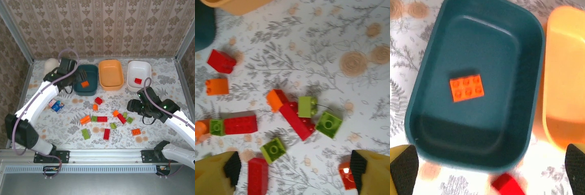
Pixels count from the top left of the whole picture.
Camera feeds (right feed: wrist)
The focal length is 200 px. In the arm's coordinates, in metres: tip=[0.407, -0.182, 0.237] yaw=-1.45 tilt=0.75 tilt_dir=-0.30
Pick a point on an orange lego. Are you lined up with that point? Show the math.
Orange lego: at (466, 87)
Going straight down, the gripper lands at: (438, 135)
Error right in the picture ≈ 0.037 m
Error up in the picture ≈ 0.069 m
Picture right, in the arm's axes = (cos(yaw), sin(yaw)) = (cos(-1.45), sin(-1.45)) = (0.121, -0.993)
Picture up, in the arm's axes = (-sin(yaw), cos(yaw)) = (0.993, 0.121)
Move = error right × picture right + error up × picture up = 0.037 × (0.121, -0.993) + 0.069 × (0.993, 0.121) = (0.073, -0.028) m
New position = tip + move = (0.407, -0.182) + (0.073, -0.028) = (0.480, -0.210) m
Distance to move = √(0.073² + (-0.028)²) = 0.078 m
Lined up (within 0.02 m)? 0.078 ≥ 0.02, so no
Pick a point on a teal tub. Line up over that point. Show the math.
Teal tub: at (425, 96)
Going straight down, the gripper lands at: (438, 135)
Error right in the picture ≈ -0.022 m
Error up in the picture ≈ 0.056 m
Picture right, in the arm's axes = (cos(yaw), sin(yaw)) = (cos(-1.45), sin(-1.45)) = (0.121, -0.993)
Picture up, in the arm's axes = (-sin(yaw), cos(yaw)) = (0.993, 0.121)
Move = error right × picture right + error up × picture up = -0.022 × (0.121, -0.993) + 0.056 × (0.993, 0.121) = (0.053, 0.029) m
New position = tip + move = (0.407, -0.182) + (0.053, 0.029) = (0.460, -0.153) m
Distance to move = √(0.053² + 0.029²) = 0.060 m
Lined up before the move (within 0.02 m)? 0.060 ≥ 0.02, so no
